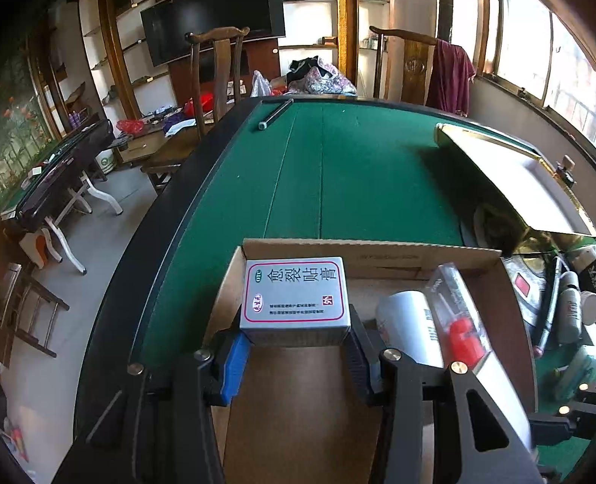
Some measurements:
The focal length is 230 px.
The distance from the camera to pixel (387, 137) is 12.6 in.
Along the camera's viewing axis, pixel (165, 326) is 5.9 in out.
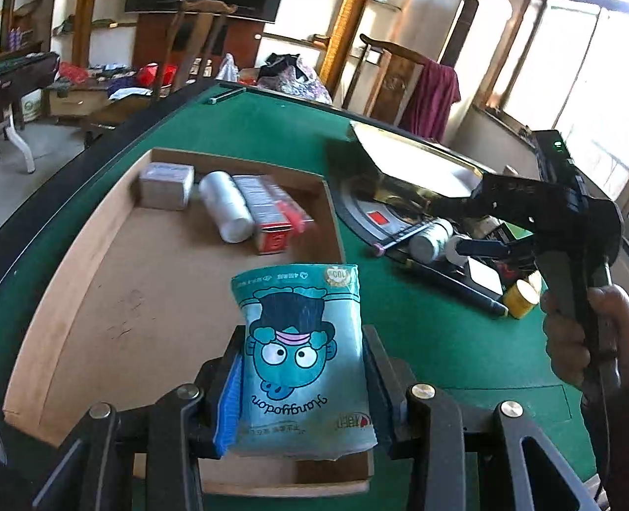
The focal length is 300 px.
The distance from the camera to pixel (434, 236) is 12.8 in.
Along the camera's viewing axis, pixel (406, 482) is 6.2 in out.
